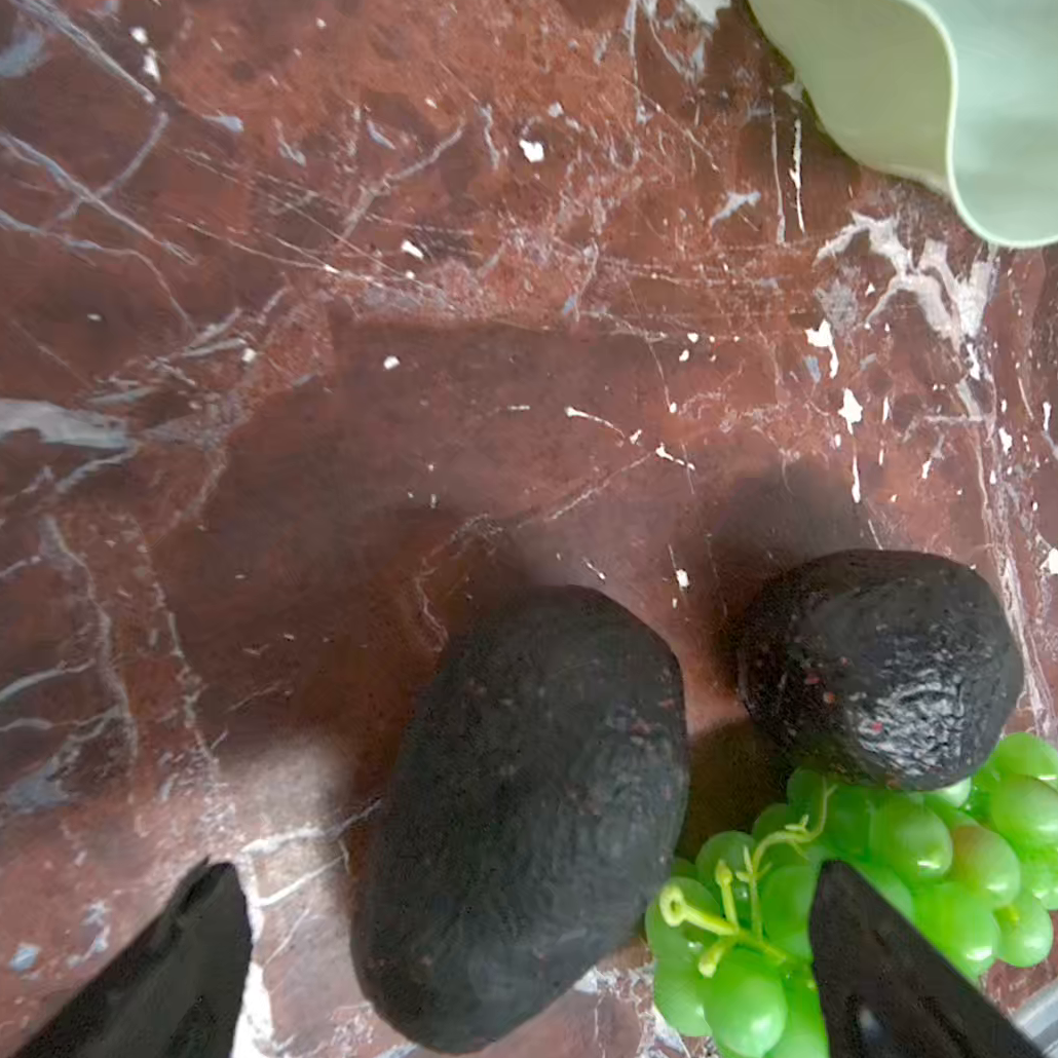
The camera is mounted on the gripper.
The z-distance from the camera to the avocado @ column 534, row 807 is 122 mm.
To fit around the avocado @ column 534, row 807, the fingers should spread 56 mm.
